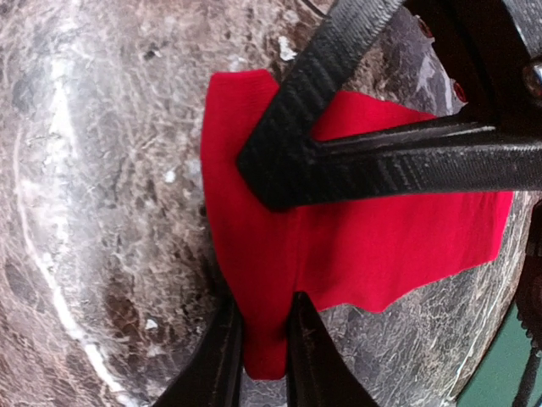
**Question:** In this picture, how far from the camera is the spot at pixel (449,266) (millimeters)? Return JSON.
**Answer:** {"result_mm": 128}

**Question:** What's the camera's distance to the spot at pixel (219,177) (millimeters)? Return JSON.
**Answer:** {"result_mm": 74}

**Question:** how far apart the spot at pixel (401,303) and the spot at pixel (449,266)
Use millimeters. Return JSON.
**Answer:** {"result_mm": 35}

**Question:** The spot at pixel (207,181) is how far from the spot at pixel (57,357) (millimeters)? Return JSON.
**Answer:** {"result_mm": 81}

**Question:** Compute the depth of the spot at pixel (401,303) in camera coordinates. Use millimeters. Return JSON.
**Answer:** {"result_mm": 123}

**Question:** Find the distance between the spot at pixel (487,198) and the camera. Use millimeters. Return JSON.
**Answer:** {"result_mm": 127}

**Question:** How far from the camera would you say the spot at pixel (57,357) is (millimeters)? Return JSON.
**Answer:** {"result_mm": 73}

